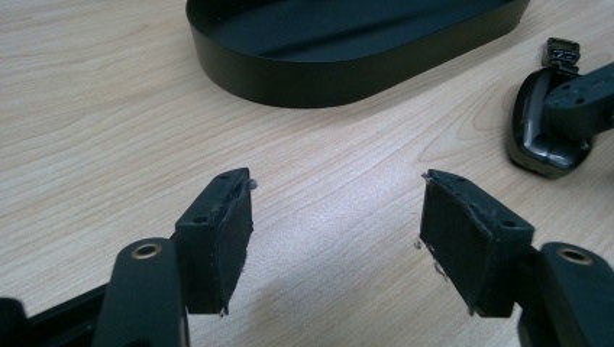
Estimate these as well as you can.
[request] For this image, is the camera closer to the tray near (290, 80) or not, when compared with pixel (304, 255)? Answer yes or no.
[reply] no
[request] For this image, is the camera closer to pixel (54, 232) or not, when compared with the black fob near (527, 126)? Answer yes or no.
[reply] yes
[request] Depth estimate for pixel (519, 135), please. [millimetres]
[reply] about 158 millimetres
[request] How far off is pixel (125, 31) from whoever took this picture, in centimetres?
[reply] about 23.7 centimetres
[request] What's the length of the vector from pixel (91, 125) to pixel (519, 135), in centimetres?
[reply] about 22.6 centimetres
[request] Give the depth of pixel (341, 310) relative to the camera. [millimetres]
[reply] about 114 millimetres
